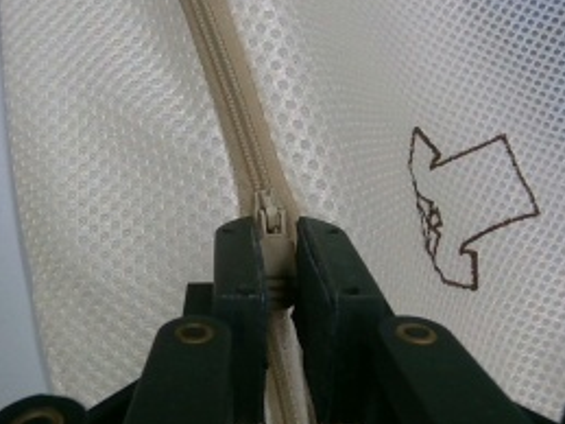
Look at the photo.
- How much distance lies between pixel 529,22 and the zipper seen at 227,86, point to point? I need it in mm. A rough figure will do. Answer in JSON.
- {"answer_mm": 170}
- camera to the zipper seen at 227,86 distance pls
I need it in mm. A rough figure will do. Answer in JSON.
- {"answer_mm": 98}
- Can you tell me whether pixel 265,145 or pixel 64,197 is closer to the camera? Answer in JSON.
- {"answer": "pixel 265,145"}
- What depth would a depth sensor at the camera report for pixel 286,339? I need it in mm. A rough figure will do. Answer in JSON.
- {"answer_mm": 97}
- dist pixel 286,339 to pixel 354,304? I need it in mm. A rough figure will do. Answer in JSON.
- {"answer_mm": 29}
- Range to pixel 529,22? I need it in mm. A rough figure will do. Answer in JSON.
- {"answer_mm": 212}
